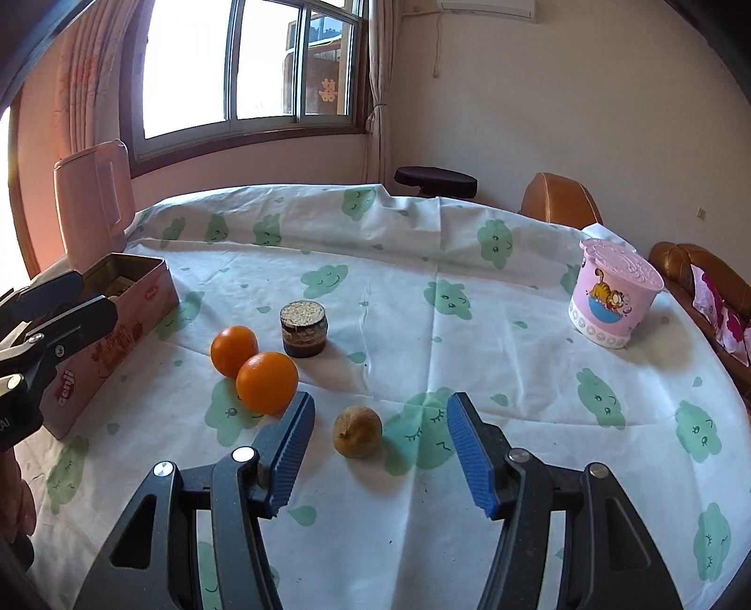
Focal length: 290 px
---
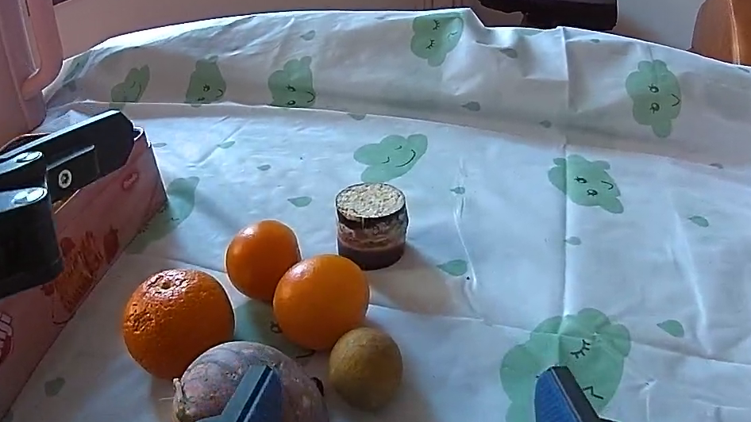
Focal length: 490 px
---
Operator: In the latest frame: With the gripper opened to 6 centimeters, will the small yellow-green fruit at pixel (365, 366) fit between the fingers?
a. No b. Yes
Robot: b. Yes
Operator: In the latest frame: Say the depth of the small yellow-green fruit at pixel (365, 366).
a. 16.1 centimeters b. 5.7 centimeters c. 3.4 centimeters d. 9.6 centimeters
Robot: a. 16.1 centimeters
